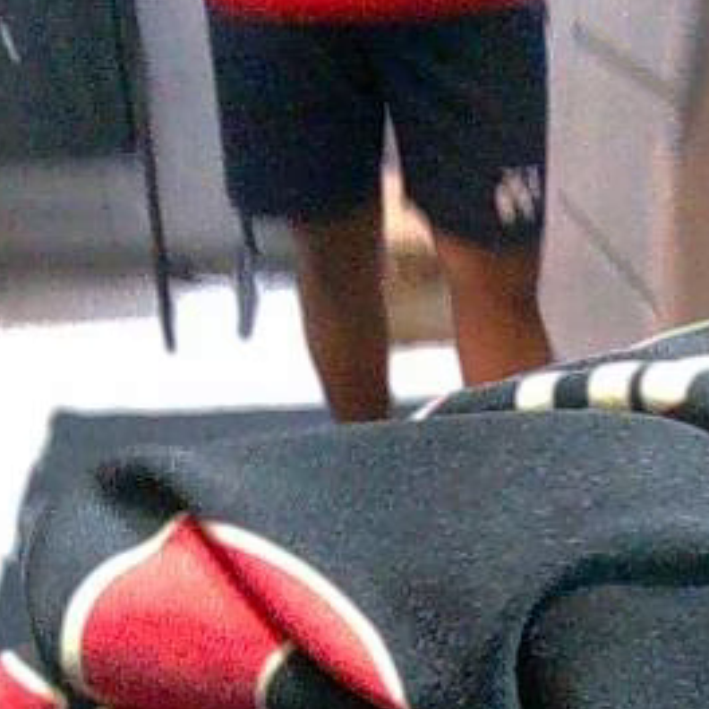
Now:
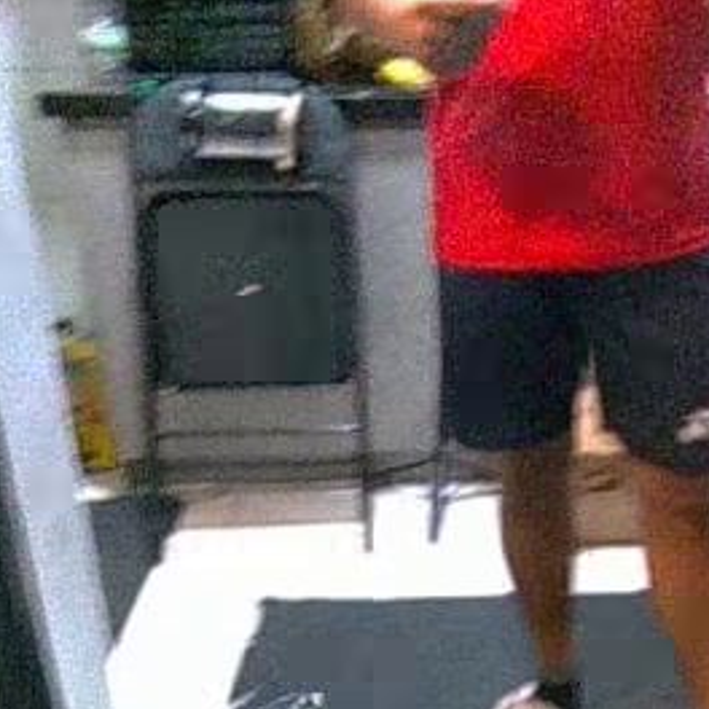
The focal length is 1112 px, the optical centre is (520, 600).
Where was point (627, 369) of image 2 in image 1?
[432, 135]
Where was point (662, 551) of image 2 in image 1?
[477, 341]
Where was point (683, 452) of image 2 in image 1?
[495, 226]
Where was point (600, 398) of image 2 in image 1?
[403, 170]
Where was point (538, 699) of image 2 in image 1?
hidden
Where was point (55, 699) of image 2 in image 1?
out of view
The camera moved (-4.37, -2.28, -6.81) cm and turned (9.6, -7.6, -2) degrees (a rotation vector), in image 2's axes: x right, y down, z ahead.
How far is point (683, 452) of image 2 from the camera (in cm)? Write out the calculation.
Same point in image 1: (495, 226)
Lens distortion: small
With the camera's turn undone = (495, 226) rotated by (-9.6, 7.6, 2) degrees = (651, 425)
Disparity in x = 651 − 683 = -32 px
Pixels from centre = 651 − 520 = 131 px
Depth = (focal length × move right − pixels from centre × move ahead) / disparity = (1112 × (-4.37) − 131 × (-6.81)) / (-32) = (-4859.44 − (-892.11)) / (-32) = -3967.33 / (-32) = 124.0 cm
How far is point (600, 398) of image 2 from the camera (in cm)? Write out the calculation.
Same point in image 1: (403, 170)
Lens distortion: small
With the camera's turn undone = (403, 170) rotated by (-9.6, 7.6, 2) degrees = (564, 373)
Disparity in x = 564 − 600 = -36 px
Pixels from centre = 564 − 520 = 44 px
Depth = (focal length × move right − pixels from centre × move ahead) / disparity = (1112 × (-4.37) − 44 × (-6.81)) / (-36) = (-4859.44 − (-299.64)) / (-36) = -4559.8 / (-36) = 126.7 cm
